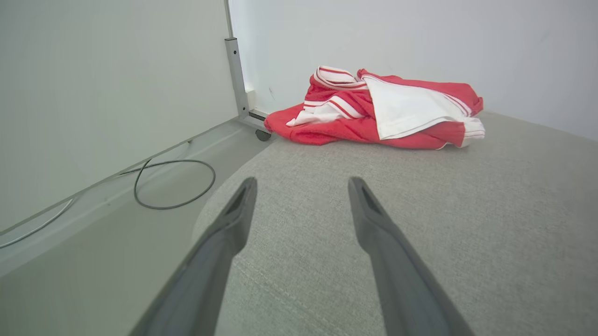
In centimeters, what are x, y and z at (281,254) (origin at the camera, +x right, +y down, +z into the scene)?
(-1.6, 6.9, 20.9)

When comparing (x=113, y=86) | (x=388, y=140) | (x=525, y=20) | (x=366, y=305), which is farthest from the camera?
(x=113, y=86)

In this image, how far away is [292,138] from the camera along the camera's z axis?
0.336 m

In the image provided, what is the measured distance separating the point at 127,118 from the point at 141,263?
421 mm

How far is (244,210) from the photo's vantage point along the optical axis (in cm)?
8.6

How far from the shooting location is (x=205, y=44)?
74.7cm

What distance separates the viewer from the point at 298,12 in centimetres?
70.7

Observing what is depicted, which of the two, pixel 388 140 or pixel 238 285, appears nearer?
pixel 238 285

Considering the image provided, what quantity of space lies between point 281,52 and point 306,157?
0.668 meters

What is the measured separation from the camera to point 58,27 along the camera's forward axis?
1.537ft

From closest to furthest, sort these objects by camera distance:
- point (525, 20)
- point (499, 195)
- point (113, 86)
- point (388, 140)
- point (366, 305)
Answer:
1. point (366, 305)
2. point (499, 195)
3. point (388, 140)
4. point (525, 20)
5. point (113, 86)

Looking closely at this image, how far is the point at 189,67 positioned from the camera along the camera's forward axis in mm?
739

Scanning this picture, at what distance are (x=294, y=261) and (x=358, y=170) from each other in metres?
0.134

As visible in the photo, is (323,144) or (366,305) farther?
(323,144)

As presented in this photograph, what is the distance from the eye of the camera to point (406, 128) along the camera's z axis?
0.287 m

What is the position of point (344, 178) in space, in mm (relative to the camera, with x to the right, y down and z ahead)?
(52, -1, 269)

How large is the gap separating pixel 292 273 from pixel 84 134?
726 millimetres

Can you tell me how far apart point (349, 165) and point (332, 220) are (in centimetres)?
8.6

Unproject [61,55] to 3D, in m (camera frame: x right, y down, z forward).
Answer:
(-0.557, -0.291, 0.493)

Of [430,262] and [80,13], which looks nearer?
[430,262]

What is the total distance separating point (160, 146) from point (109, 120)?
0.170 metres

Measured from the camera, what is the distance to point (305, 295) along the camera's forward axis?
0.598 ft

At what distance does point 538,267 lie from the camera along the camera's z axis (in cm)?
17.7
